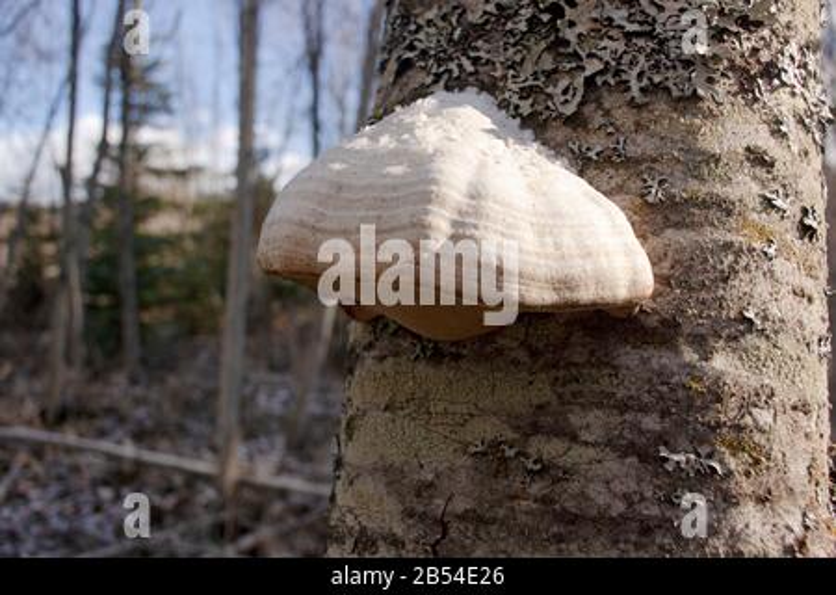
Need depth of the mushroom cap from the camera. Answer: 46 cm.
